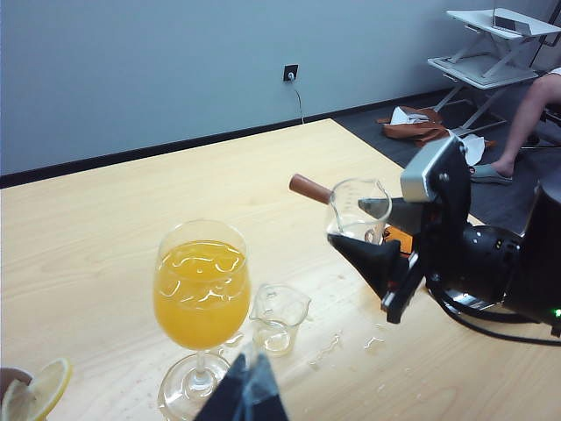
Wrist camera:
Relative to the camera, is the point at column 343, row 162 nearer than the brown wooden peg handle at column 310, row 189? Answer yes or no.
No
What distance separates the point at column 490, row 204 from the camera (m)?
2.248m
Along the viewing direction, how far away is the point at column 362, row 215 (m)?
0.379m
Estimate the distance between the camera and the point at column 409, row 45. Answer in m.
2.802m
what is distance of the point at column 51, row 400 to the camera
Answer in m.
0.289m
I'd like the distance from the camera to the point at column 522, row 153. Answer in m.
2.808m
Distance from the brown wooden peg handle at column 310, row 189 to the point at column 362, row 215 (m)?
0.058m
